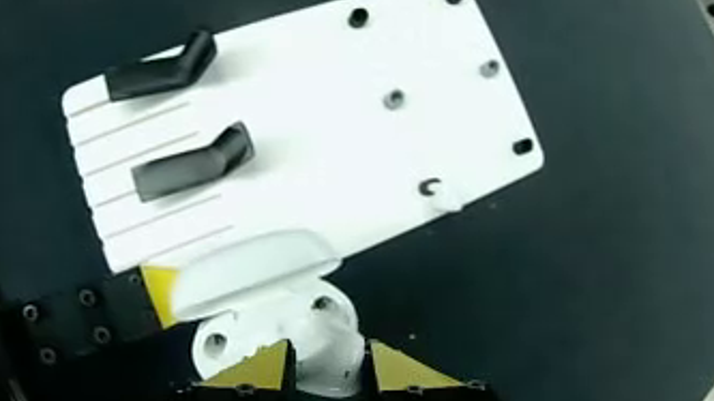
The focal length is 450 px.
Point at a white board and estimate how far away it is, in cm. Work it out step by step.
Position in the image: (344, 161)
Endpoints: (266, 20), (339, 255)
Span in the image = √((339 - 266)² + (255 - 20)²) = 246 px
Physical span ≈ 15.7 cm
Depth = focal length · physical span / span in the image = 450 · 15.7 / 246 = 28.7 cm
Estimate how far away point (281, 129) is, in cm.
27.3
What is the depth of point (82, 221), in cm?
24.8
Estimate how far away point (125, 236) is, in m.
0.246
